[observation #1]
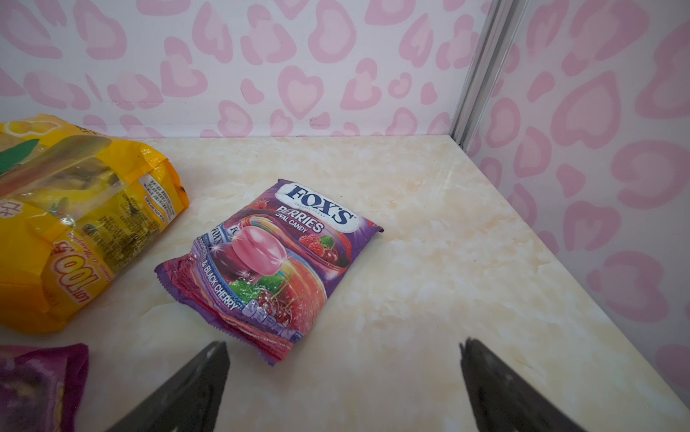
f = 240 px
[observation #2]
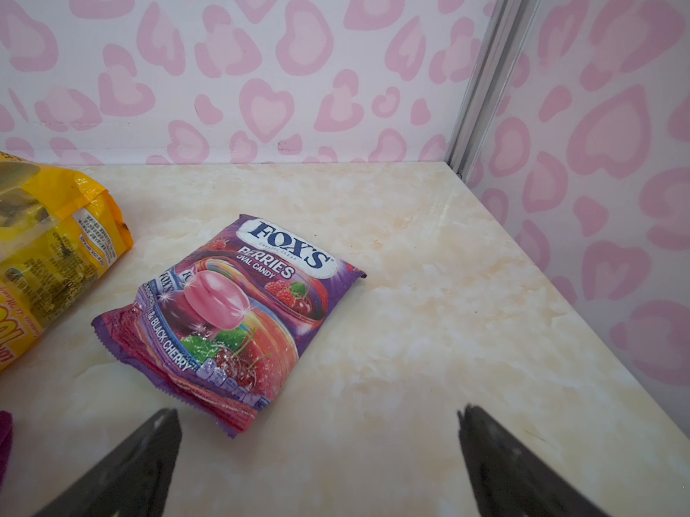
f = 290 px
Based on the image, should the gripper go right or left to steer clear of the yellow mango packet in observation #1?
right
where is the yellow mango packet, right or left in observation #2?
left
